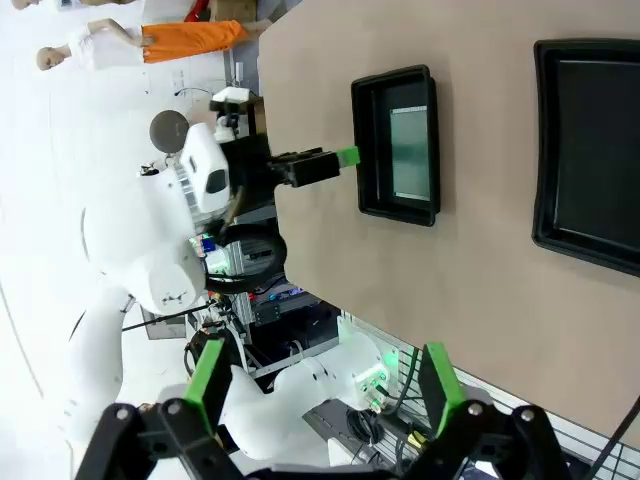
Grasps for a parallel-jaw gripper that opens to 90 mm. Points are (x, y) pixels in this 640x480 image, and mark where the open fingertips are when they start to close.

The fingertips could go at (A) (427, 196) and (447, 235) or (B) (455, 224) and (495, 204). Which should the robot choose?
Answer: A

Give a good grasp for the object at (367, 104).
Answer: [[423, 148], [457, 122]]

